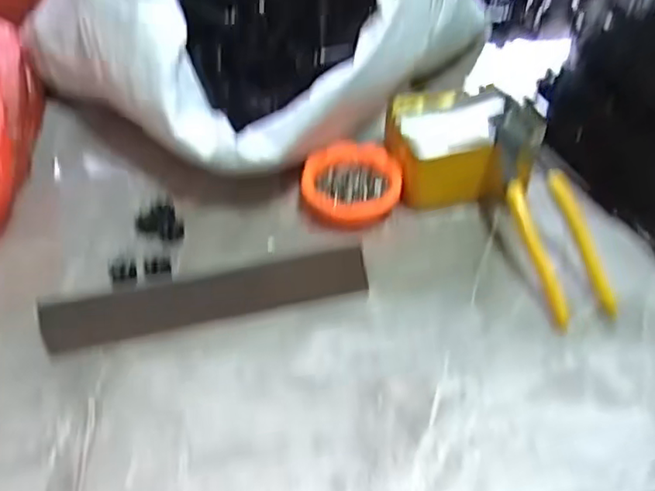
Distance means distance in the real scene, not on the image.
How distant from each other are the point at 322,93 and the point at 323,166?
0.068 metres

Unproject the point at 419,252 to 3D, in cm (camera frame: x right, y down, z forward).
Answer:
(7.0, 0.5, 46.7)

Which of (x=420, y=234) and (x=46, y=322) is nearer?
(x=46, y=322)

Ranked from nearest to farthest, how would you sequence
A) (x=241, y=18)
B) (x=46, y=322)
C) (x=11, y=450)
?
1. (x=11, y=450)
2. (x=46, y=322)
3. (x=241, y=18)

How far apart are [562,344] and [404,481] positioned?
0.149 meters

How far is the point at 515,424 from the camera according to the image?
0.370m

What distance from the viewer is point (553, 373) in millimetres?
396

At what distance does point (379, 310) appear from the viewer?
0.429m

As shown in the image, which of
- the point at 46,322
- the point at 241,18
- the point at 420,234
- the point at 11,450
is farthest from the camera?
the point at 241,18

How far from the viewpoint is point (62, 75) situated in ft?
1.816

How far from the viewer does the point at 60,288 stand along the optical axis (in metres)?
0.440

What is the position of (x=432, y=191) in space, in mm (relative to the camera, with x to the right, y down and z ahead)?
(88, -46, 522)

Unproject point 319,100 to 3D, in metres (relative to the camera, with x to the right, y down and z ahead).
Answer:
(-0.006, -0.110, 0.468)

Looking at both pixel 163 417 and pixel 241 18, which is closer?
pixel 163 417

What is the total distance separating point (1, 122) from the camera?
18.50 inches

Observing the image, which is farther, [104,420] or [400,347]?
[400,347]

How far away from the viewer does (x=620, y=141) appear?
1.724 feet

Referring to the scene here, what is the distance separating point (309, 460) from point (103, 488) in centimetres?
11.5

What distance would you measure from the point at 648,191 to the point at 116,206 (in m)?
0.423

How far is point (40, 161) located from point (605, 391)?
18.57 inches

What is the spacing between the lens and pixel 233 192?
52.2 cm

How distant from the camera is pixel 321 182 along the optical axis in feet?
1.660
